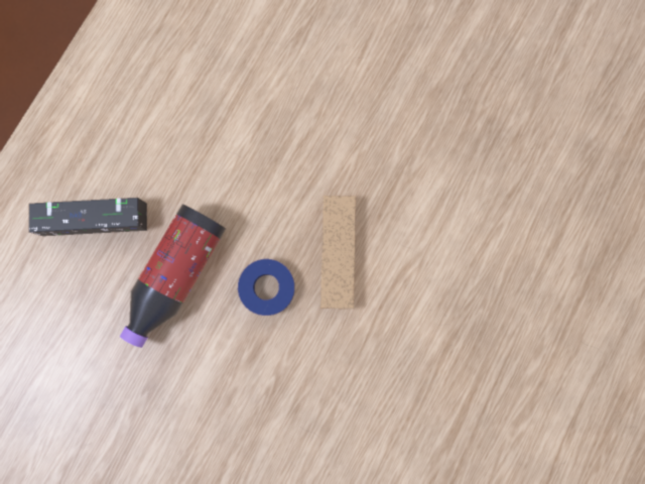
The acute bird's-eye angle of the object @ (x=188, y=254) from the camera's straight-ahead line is 29 deg.
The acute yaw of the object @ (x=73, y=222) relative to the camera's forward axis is 87 deg.
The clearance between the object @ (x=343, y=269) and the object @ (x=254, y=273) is 33mm.
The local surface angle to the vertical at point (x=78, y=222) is 90 deg.
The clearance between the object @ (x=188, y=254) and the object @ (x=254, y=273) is 43mm.
